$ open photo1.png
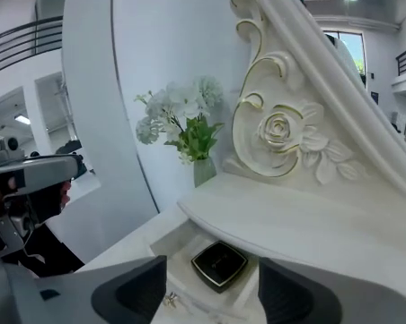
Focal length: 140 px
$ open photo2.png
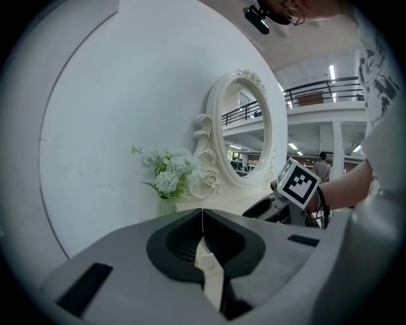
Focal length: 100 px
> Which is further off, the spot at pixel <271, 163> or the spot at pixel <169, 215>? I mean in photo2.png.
spot at pixel <271, 163>
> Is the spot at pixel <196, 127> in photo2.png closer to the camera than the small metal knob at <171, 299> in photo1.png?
nope
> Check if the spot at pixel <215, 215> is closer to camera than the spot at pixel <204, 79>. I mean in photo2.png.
yep
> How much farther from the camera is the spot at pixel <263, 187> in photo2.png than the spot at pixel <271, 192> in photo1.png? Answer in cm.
39.5
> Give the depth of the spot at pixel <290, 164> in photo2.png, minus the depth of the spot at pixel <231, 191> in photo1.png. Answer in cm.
-7.4
